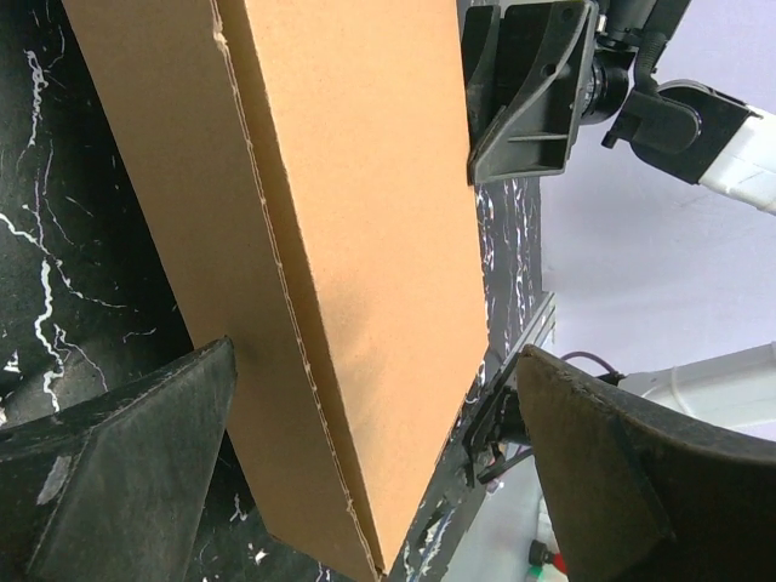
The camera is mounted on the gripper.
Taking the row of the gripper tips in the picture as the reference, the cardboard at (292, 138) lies above it.
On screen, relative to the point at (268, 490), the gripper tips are higher.
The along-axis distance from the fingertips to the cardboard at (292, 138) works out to 3.0 cm.
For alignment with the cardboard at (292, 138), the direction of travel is left.
